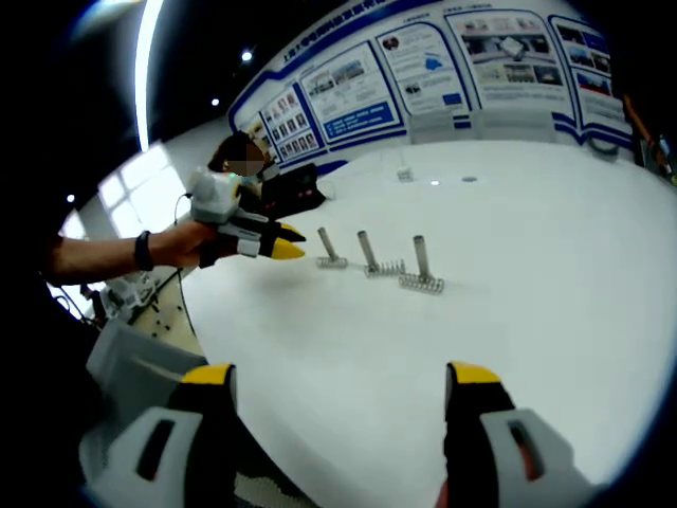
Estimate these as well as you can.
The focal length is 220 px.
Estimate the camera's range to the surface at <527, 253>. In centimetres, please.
20.6 cm
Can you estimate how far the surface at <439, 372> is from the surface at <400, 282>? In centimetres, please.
12.4 cm
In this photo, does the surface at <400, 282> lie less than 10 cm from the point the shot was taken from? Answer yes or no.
no
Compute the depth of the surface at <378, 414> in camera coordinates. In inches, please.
5.7 in
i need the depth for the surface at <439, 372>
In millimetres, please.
155 mm
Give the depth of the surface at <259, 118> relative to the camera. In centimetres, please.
301.7 cm
